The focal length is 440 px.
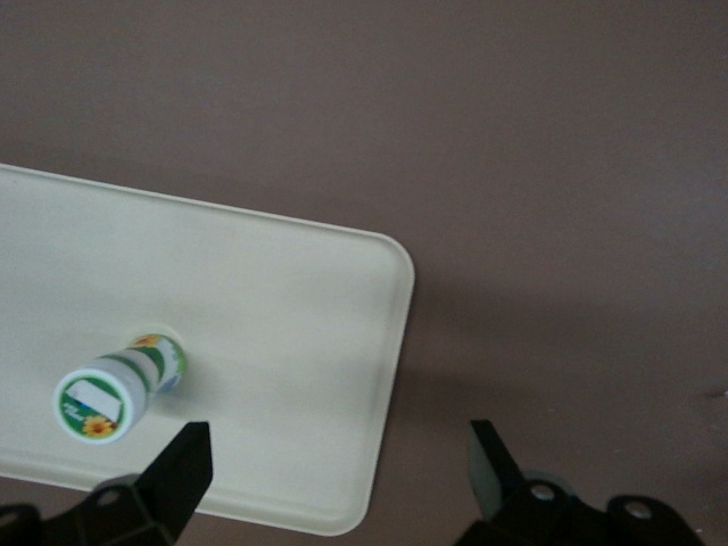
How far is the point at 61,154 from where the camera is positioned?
0.348 m

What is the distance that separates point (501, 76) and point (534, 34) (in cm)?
3.8

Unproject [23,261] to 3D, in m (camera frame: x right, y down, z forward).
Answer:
(-0.288, -0.010, 0.362)

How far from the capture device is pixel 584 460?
0.377m

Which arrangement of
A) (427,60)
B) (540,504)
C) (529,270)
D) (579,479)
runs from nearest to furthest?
(540,504) → (427,60) → (529,270) → (579,479)

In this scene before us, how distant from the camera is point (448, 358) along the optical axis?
1.200ft

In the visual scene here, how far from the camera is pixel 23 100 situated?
0.342 metres

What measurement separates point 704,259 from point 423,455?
0.280m

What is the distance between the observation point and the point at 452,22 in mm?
323

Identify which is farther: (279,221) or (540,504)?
(279,221)

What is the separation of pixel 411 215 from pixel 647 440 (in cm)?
28.1

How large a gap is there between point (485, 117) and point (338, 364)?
0.229 m

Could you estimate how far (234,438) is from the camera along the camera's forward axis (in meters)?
0.382

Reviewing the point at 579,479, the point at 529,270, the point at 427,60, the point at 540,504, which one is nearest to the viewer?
the point at 540,504

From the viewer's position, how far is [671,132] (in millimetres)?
331

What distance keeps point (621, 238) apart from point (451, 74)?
0.608 feet

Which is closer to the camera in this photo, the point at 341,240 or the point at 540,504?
the point at 540,504

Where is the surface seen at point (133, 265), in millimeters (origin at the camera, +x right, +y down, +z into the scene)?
(-194, -7, 360)

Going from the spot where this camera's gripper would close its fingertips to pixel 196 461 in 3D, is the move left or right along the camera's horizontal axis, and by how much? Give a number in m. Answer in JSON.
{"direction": "left", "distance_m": 0.041}

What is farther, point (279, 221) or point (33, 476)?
point (33, 476)

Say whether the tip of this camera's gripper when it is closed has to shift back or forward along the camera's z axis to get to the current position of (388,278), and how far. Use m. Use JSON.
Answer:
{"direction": "forward", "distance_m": 0.199}

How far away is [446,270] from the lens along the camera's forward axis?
0.354 metres

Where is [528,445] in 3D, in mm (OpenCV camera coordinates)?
(137, 148, 376)

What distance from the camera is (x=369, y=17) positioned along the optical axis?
0.325 m

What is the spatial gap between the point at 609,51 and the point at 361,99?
188mm

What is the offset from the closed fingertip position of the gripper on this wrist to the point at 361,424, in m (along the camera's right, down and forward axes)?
(0.003, 0.077, 0.221)

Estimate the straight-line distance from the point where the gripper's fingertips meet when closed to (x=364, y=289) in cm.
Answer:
20.6
